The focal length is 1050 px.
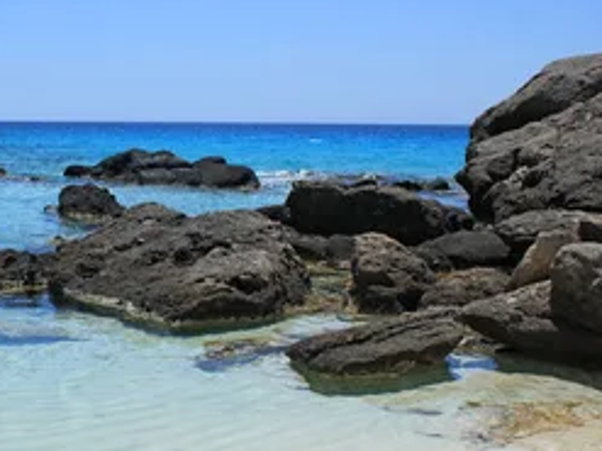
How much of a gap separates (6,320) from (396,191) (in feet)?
32.7

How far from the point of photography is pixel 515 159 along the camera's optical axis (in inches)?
826

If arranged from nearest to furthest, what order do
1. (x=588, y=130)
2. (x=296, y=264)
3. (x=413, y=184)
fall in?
(x=296, y=264), (x=588, y=130), (x=413, y=184)

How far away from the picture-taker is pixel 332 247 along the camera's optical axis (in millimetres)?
18704

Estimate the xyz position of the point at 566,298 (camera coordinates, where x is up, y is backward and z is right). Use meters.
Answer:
(-0.68, -10.24, 2.42)

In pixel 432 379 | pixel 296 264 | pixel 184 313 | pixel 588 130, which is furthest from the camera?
pixel 588 130

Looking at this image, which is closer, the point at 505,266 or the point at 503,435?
the point at 503,435

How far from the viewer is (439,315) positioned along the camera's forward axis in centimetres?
1080

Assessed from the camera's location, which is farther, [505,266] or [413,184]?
[413,184]

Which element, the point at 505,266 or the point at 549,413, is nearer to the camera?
the point at 549,413

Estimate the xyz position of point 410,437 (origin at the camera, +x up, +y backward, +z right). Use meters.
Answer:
(-1.58, -8.02, 0.80)

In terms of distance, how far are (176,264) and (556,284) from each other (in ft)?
18.8

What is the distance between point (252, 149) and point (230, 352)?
6810 centimetres

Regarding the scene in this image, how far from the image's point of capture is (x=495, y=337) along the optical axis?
433 inches

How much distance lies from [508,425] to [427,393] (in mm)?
1054

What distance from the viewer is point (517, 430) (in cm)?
829

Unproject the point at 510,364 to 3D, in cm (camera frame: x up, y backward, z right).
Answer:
(-134, -1052, 198)

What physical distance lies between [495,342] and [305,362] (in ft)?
7.12

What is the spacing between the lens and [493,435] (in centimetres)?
816

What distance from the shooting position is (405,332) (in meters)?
10.3

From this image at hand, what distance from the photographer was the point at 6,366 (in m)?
9.96

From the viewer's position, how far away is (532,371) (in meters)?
10.3

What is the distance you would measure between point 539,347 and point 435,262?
615 centimetres
